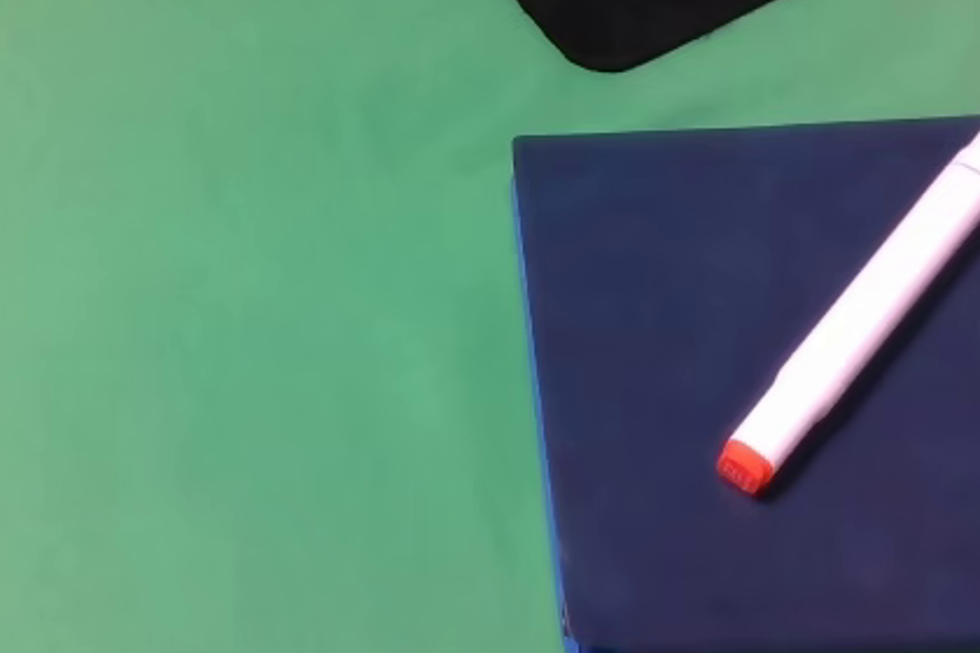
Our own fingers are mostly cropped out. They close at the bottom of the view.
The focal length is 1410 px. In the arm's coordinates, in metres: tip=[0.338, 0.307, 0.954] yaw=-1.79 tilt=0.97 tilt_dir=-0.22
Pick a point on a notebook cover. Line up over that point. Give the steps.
Notebook cover: at (684, 255)
Where the gripper would land: below the picture
Offset right in the picture ≈ 0.079 m
Offset up in the picture ≈ 0.188 m
Picture right, in the arm's axes = (cos(yaw), sin(yaw)) = (cos(-1.79), sin(-1.79)) = (-0.217, -0.976)
Picture up, in the arm's axes = (-sin(yaw), cos(yaw)) = (0.976, -0.217)
Move = offset right · picture right + offset up · picture up = 0.079 · (-0.217, -0.976) + 0.188 · (0.976, -0.217) = (0.166, -0.118) m
Target = tip + move = (0.338, 0.307) + (0.166, -0.118) = (0.504, 0.189) m
Distance to move = √(0.166² + (-0.118)²) = 0.204 m
Lined up before moving (within 0.02 m)? 0.204 ≥ 0.02, so no
